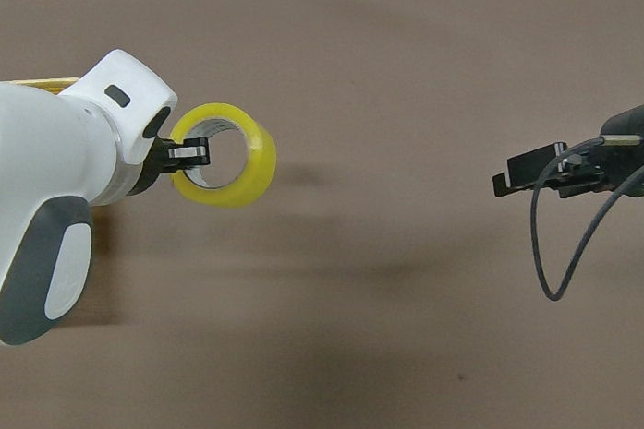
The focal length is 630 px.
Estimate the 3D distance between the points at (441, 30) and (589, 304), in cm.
43.8
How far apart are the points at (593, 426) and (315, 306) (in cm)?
40.4
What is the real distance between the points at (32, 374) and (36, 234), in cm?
51.0
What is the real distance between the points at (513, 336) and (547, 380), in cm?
7.4
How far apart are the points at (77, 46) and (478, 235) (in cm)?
62.7
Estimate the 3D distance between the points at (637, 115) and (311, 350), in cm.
52.4
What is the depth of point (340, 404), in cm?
84.7
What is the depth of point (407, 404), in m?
0.846
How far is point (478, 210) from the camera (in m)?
0.887
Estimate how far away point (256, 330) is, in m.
0.855
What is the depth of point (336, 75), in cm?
90.2
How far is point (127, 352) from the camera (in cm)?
85.0
